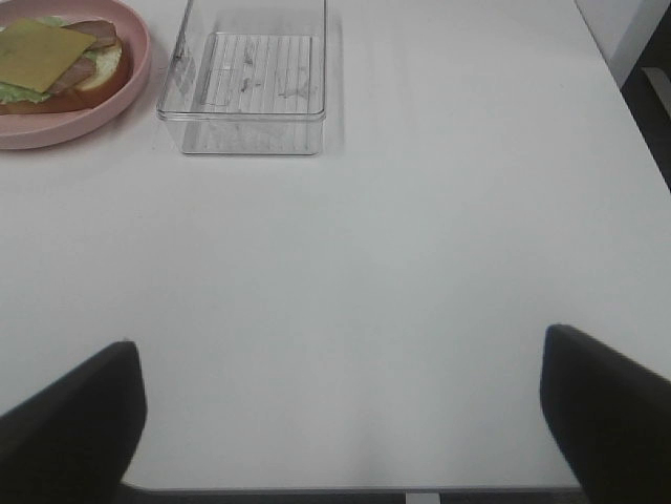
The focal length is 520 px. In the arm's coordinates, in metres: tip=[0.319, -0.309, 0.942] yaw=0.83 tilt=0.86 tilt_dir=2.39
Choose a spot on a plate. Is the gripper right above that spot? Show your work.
Plate: pixel (36, 130)
Where the gripper would land: (321, 462)
Offset right in the image ~ -0.229 m
Offset up in the image ~ 0.246 m
Image right, in the arm's axes = (cos(yaw), sin(yaw)) = (cos(0.83), sin(0.83)) = (0.675, 0.738)
Image up, in the arm's axes = (-sin(yaw), cos(yaw)) = (-0.738, 0.675)
Move = offset right * image right + offset up * image up = -0.229 * (0.675, 0.738) + 0.246 * (-0.738, 0.675) = (-0.336, -0.003) m
Target = tip + move = (0.319, -0.309) + (-0.336, -0.003) = (-0.017, -0.312) m
Length of the move = sqrt((-0.336)**2 + (-0.003)**2) = 0.336 m
Lined up (within 0.02 m)? 0.336 >= 0.02, so no
